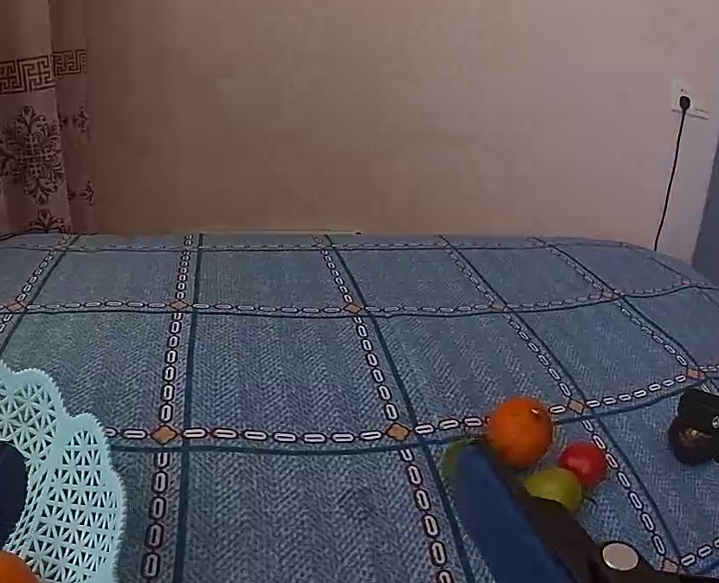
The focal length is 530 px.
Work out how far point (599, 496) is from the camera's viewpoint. Looks like 259 mm.
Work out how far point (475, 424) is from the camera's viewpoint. Looks like 301 mm.
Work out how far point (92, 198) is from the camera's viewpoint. Looks like 1001 mm.
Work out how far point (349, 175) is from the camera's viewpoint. Looks like 1149 mm.
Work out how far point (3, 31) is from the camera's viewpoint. Looks like 528 mm.
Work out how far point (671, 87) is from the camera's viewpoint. Looks like 1223 mm.
